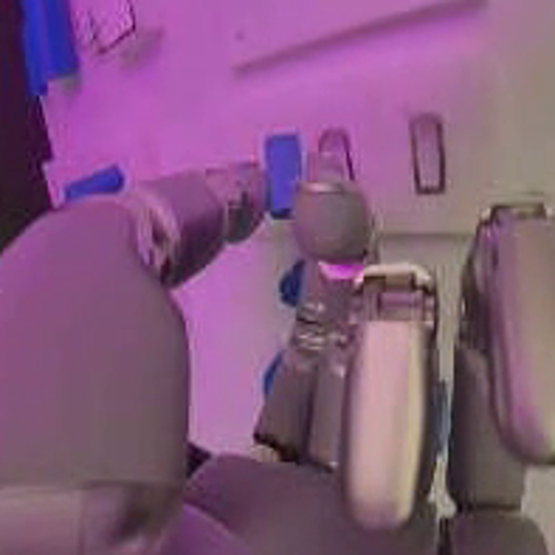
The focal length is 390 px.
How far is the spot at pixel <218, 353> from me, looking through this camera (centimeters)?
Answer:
~25.0 centimeters
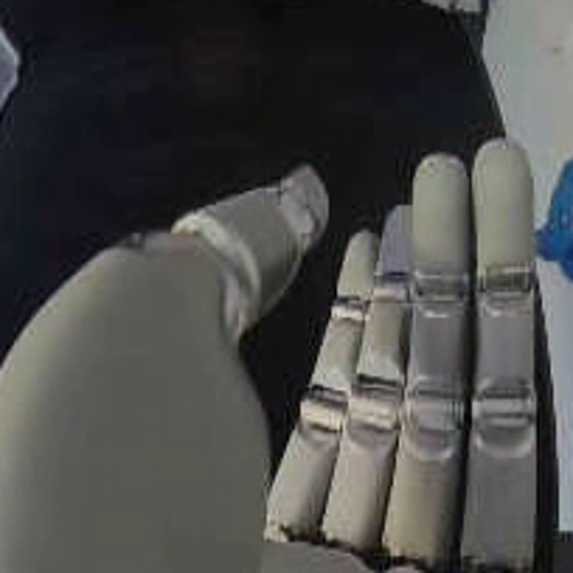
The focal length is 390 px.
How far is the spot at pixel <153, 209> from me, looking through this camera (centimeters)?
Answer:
~83.4 centimeters
